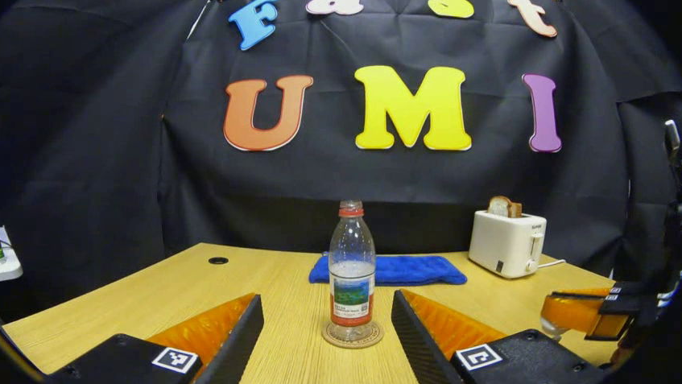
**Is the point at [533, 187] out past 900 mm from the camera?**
Nope.

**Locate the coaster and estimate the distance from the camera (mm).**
[353, 336], 285 mm

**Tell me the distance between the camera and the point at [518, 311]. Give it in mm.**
312

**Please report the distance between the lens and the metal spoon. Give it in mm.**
Can't see any metal spoon.

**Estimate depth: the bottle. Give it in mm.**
283

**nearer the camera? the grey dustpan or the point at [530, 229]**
Grey dustpan not visible.

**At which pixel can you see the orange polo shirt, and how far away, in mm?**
Not in this picture.

